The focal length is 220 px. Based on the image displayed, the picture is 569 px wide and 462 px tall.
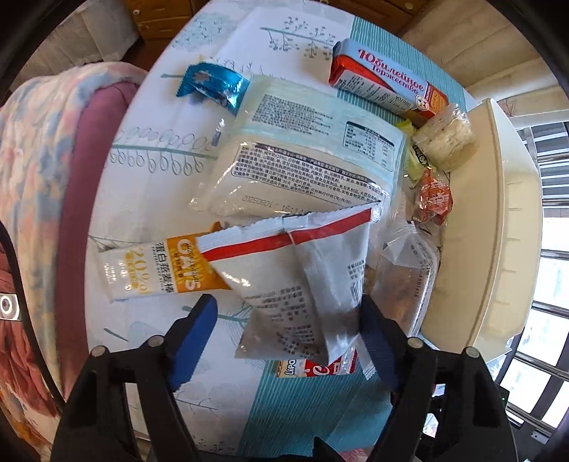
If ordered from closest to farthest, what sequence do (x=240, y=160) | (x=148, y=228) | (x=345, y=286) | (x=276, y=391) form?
1. (x=345, y=286)
2. (x=240, y=160)
3. (x=148, y=228)
4. (x=276, y=391)

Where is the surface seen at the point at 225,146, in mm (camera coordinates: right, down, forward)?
(-41, -67, 142)

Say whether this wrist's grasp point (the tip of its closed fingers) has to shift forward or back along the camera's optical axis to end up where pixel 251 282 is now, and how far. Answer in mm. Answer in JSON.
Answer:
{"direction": "back", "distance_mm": 25}

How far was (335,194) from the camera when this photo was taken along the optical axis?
0.442 feet

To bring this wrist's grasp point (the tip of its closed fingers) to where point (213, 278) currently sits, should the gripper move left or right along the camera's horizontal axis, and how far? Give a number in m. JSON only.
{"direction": "left", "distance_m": 0.052}

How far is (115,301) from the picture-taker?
0.525 ft

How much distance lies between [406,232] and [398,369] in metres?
0.099

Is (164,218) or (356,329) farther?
(164,218)

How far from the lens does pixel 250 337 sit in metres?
0.121

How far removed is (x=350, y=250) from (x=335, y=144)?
0.079 meters

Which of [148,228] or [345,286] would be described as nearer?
[345,286]

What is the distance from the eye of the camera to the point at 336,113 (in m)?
0.145

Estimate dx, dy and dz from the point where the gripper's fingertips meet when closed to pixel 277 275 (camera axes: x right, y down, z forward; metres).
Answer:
(-0.003, -0.019, -0.027)

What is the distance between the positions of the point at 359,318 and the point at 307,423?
0.691 ft

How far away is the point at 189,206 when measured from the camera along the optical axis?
0.553ft

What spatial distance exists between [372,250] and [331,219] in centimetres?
4.8

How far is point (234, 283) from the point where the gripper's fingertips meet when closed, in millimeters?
37

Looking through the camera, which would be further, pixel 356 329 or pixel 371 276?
pixel 371 276

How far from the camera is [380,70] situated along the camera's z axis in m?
0.148

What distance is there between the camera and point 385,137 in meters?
0.149

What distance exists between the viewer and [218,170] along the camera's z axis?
0.140 meters

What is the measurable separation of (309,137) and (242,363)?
0.202 m

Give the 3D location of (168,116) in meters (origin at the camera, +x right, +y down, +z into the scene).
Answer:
(-0.106, -0.116, 0.158)

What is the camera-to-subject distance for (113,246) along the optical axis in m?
0.158

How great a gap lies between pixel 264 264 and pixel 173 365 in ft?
0.202

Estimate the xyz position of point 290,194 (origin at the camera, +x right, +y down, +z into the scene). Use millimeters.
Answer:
(4, -30, 137)

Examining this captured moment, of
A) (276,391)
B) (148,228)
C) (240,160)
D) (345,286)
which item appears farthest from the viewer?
(276,391)
